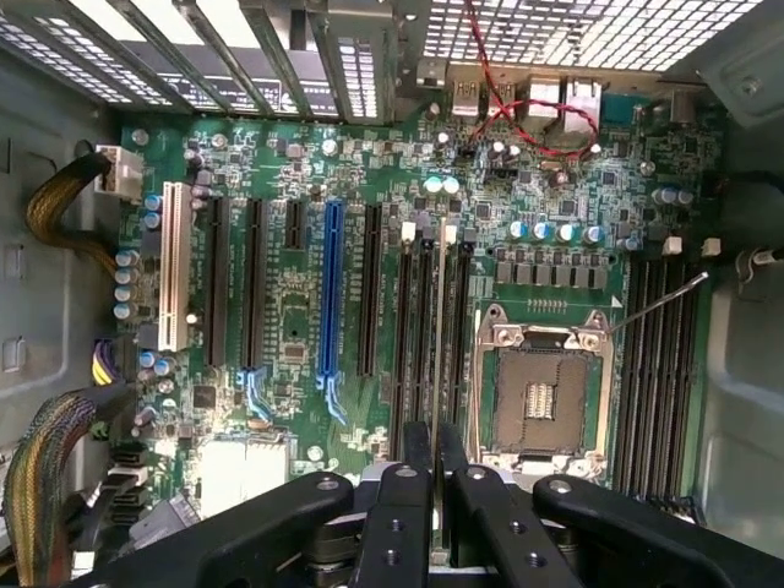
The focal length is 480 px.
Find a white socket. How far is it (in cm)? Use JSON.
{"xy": [174, 263], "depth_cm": 23.7}
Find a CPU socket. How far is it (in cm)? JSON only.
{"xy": [539, 392], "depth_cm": 25.9}
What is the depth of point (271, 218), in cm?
25.2
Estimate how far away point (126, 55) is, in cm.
18.3
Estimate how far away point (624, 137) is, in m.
0.253
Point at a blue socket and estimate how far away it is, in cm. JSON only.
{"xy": [330, 289], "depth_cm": 24.6}
